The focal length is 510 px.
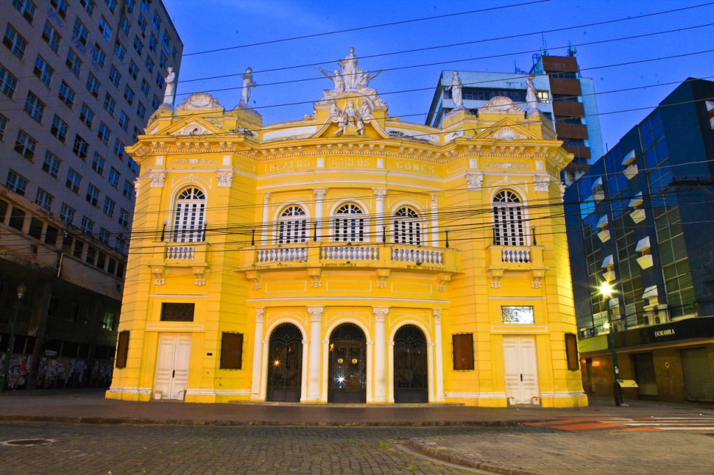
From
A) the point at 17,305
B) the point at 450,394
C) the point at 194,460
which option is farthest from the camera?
the point at 17,305

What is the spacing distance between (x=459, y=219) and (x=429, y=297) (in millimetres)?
3619

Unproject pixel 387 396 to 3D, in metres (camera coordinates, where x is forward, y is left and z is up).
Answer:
(20.11, -1.18, -6.22)

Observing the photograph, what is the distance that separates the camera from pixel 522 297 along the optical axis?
69.6 feet

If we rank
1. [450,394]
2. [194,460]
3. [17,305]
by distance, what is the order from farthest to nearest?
[17,305] > [450,394] > [194,460]

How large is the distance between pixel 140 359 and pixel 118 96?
3051cm

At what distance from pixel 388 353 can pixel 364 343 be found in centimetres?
106

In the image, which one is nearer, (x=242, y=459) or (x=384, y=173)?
(x=242, y=459)

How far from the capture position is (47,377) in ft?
110

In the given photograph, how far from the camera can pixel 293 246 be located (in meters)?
21.1

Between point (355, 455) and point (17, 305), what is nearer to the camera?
point (355, 455)

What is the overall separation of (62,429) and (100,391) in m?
20.4

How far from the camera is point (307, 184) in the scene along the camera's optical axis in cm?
2234

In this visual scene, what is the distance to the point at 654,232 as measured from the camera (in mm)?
28484

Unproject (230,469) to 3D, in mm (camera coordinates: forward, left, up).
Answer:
(7480, 1838, -3378)

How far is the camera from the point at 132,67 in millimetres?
45719

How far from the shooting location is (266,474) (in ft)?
23.5

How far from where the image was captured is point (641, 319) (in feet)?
98.7

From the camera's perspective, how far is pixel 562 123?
55.5 meters

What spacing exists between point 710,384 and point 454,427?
673 inches

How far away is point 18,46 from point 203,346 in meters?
24.2

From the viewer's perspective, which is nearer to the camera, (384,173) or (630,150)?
(384,173)

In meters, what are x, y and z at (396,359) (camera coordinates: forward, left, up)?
(20.86, -1.60, -4.93)
